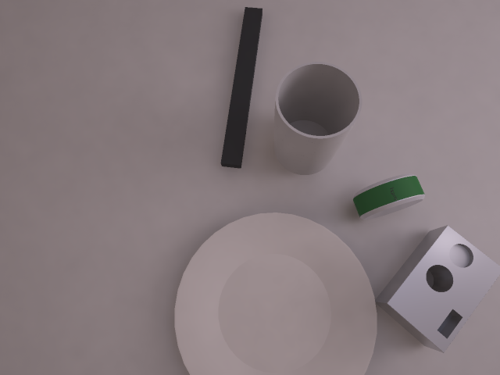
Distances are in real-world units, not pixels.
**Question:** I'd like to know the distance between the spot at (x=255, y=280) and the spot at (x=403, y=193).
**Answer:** 222 millimeters

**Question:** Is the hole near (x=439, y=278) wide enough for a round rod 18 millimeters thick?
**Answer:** yes

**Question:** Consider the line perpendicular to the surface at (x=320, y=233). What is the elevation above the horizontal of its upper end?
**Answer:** 74°

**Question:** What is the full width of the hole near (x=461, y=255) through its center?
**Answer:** 29 millimeters

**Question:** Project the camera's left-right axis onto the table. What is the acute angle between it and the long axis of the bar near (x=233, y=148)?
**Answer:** 83°

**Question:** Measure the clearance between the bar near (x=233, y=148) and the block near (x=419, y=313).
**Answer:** 261 millimeters

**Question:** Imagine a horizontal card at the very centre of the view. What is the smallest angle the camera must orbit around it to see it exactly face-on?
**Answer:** 16°

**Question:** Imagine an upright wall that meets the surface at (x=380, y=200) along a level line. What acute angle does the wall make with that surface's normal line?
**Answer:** 36°

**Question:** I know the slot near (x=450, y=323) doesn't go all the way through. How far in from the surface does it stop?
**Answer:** 23 millimeters

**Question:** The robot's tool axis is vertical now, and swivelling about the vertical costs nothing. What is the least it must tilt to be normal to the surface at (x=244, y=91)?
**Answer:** 0°

